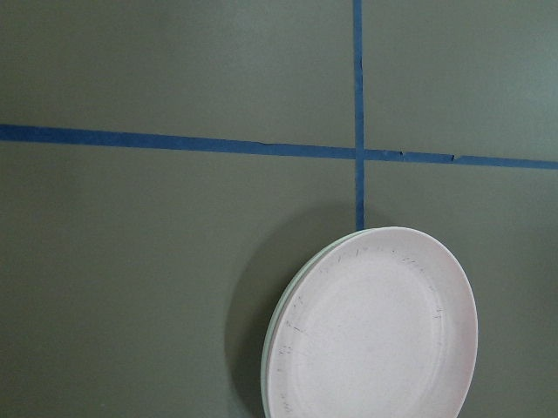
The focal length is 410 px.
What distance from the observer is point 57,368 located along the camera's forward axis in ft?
0.87

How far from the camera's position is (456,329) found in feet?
1.28

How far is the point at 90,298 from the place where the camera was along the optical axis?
274 mm

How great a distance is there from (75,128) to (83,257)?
0.281 feet

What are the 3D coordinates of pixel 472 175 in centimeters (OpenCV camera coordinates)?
(21.2, -3.9, 44.4)

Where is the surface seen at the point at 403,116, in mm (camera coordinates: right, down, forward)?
(121, -93, 396)

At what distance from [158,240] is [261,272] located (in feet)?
0.29

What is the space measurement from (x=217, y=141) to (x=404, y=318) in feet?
0.77

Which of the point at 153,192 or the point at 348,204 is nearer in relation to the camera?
the point at 153,192

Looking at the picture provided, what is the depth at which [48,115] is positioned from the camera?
0.26 metres

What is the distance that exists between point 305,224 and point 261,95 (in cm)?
11.3

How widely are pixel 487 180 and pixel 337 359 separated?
0.877 feet

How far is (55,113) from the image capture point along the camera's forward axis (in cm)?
26.2

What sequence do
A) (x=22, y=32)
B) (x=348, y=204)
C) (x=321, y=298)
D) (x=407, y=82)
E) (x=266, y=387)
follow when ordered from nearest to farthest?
1. (x=22, y=32)
2. (x=266, y=387)
3. (x=321, y=298)
4. (x=348, y=204)
5. (x=407, y=82)

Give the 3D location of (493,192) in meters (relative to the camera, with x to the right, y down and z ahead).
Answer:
(0.242, -0.021, 0.460)

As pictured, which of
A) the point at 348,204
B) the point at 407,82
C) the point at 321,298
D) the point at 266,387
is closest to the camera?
the point at 266,387

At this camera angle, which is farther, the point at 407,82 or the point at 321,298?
the point at 407,82

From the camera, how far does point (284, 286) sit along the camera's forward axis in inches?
13.41

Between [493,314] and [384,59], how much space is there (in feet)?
1.02

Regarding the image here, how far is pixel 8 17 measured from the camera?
248mm

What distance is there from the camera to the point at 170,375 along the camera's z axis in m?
0.30

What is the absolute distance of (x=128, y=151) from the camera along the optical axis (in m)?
0.28
